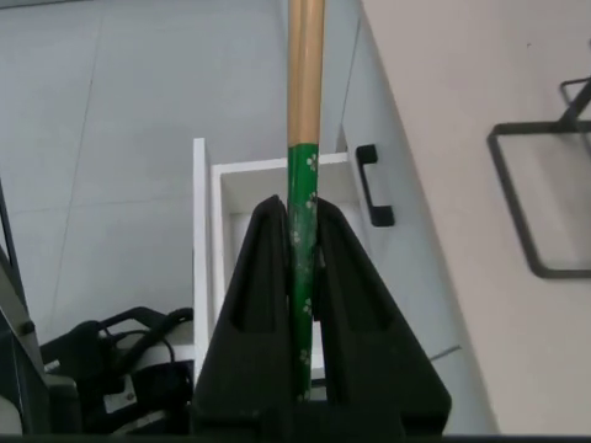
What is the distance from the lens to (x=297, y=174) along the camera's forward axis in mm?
111

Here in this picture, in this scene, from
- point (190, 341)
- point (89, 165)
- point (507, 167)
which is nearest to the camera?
point (507, 167)

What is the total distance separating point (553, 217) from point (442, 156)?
0.084m

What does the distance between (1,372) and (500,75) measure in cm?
47.0

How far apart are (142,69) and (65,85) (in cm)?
29.6

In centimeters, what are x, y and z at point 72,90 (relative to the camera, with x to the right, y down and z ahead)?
(-83.0, -48.6, 141.2)

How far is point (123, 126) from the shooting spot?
4.329 ft

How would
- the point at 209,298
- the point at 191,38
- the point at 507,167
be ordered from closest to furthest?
1. the point at 507,167
2. the point at 209,298
3. the point at 191,38

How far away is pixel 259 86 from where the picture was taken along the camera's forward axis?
1.359m

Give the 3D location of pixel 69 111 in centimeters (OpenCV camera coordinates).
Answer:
(-81.2, -39.5, 136.7)

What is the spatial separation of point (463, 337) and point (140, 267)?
0.997 meters

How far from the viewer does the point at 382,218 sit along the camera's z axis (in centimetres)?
42.5

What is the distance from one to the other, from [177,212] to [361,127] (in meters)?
0.784

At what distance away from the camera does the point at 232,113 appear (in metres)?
1.314

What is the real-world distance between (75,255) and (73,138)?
0.449 meters

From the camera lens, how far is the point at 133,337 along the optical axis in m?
0.763

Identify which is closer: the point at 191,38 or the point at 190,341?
the point at 190,341

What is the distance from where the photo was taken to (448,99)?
339 mm

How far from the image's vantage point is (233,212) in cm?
74.5

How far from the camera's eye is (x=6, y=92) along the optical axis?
1432 millimetres

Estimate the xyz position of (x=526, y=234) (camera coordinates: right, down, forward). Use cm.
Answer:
(15.1, 0.9, 27.3)

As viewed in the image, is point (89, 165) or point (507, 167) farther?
point (89, 165)

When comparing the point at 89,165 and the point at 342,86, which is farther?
the point at 89,165
